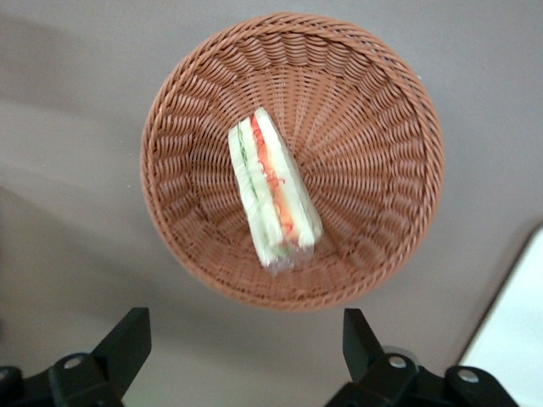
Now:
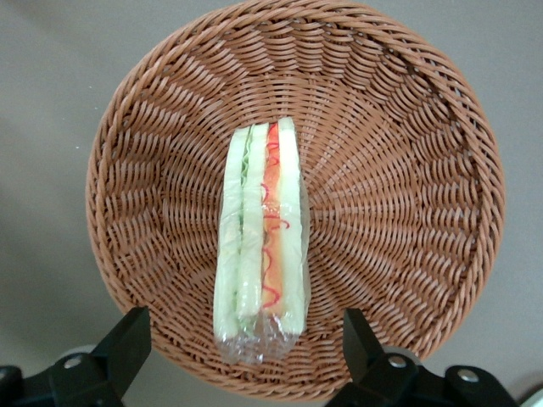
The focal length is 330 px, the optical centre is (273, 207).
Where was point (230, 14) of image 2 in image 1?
[193, 56]
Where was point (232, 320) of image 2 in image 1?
[269, 251]
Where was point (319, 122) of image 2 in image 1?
[285, 100]
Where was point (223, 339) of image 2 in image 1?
[267, 264]
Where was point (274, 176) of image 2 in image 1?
[264, 152]
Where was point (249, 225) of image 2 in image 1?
[259, 190]
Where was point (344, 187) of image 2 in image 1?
[321, 139]
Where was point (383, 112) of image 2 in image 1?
[327, 74]
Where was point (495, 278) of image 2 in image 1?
[464, 162]
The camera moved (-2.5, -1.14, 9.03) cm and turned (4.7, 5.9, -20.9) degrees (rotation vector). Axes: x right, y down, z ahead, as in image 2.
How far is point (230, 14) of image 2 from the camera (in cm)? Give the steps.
Same point in image 1: (193, 56)
Lens distortion: small
Without the rotation = (193, 56) rotated by (-4.7, -5.9, 20.9) degrees = (215, 60)
Shift in y = 60 - 14 = 46 px
Pixels from centre = 60 - 207 = -147 px
Depth = (focal length × move down - pixels from centre × move ahead) / shift = (330 × (-1.14) - (-147) × 9.03) / 46 = (-376.2 - (-1327.41)) / 46 = 951.21 / 46 = 20.7 cm
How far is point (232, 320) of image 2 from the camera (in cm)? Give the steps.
Same point in image 1: (269, 251)
Lens distortion: small
Without the rotation = (269, 251) rotated by (-4.7, -5.9, 20.9) degrees = (214, 268)
Shift in y = 268 - 320 = -52 px
Pixels from centre = 268 - 207 = 61 px
Depth = (focal length × move down - pixels from centre × move ahead) / shift = (330 × (-1.14) - 61 × 9.03) / (-52) = (-376.2 - 550.83) / (-52) = -927.03 / (-52) = 17.8 cm
